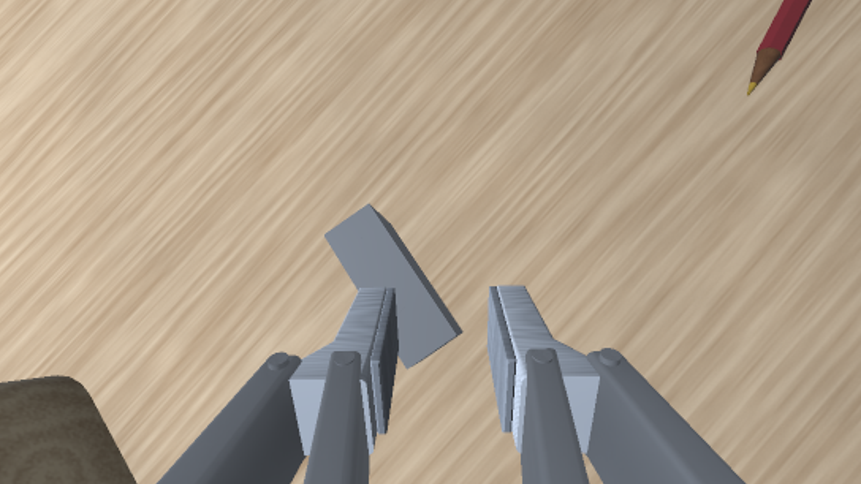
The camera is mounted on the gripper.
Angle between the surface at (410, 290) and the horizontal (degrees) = 0
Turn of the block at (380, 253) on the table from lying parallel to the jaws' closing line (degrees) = 57
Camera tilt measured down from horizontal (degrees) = 76
